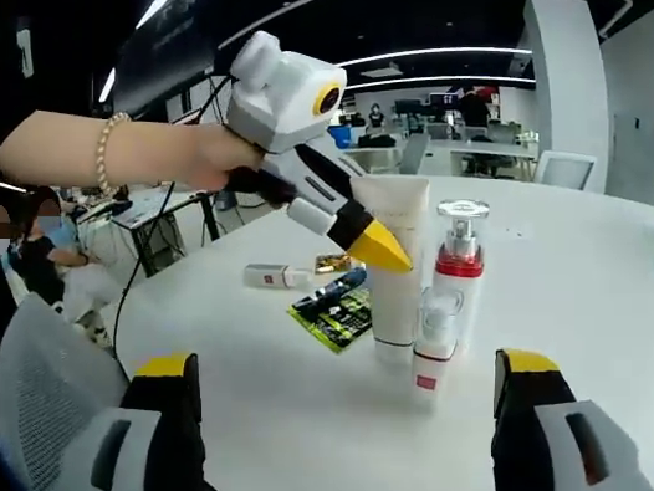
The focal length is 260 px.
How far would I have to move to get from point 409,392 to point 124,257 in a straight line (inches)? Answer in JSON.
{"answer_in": 73.9}
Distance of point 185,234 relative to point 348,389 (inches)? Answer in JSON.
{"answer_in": 83.1}
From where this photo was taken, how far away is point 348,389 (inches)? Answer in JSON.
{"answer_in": 9.1}
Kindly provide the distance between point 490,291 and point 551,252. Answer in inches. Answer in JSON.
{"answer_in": 7.8}
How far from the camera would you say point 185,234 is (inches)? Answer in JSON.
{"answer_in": 77.0}
